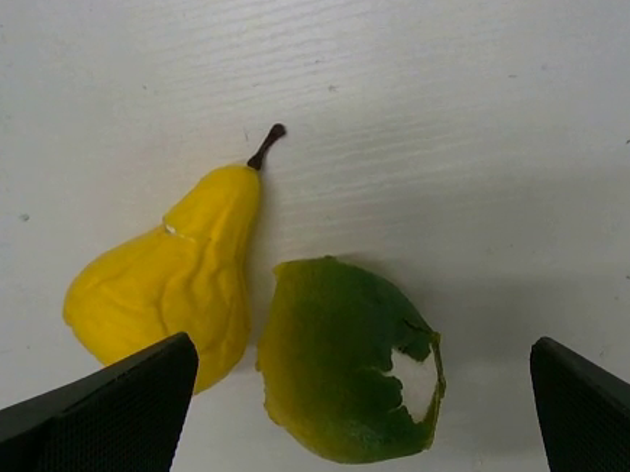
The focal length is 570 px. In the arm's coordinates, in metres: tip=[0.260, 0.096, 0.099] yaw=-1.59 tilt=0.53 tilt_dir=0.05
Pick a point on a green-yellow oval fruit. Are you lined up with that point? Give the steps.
Green-yellow oval fruit: pixel (348, 354)
Where the gripper would land: (375, 272)
Error right in the image ≈ -0.008 m
Error up in the image ≈ -0.020 m
Image right, in the arm's axes = (cos(yaw), sin(yaw)) = (cos(-1.59), sin(-1.59)) = (-0.019, -1.000)
Image up, in the arm's axes = (-sin(yaw), cos(yaw)) = (1.000, -0.019)
Move = error right · image right + error up · image up = -0.008 · (-0.019, -1.000) + (-0.020) · (1.000, -0.019) = (-0.020, 0.008) m
Goal = tip + move = (0.260, 0.096) + (-0.020, 0.008) = (0.240, 0.104) m
Length of the move = √((-0.020)² + 0.008²) = 0.022 m
Lined up (within 0.02 m)? 0.022 ≥ 0.02, so no
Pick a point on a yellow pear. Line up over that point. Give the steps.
Yellow pear: pixel (174, 280)
Where the gripper would land: (375, 272)
Error right in the image ≈ -0.066 m
Error up in the image ≈ 0.002 m
Image right, in the arm's axes = (cos(yaw), sin(yaw)) = (cos(-1.59), sin(-1.59)) = (-0.019, -1.000)
Image up, in the arm's axes = (-sin(yaw), cos(yaw)) = (1.000, -0.019)
Move = error right · image right + error up · image up = -0.066 · (-0.019, -1.000) + 0.002 · (1.000, -0.019) = (0.003, 0.066) m
Goal = tip + move = (0.260, 0.096) + (0.003, 0.066) = (0.263, 0.162) m
Length of the move = √(0.003² + 0.066²) = 0.066 m
Lined up to begin with (within 0.02 m)? 0.066 ≥ 0.02, so no
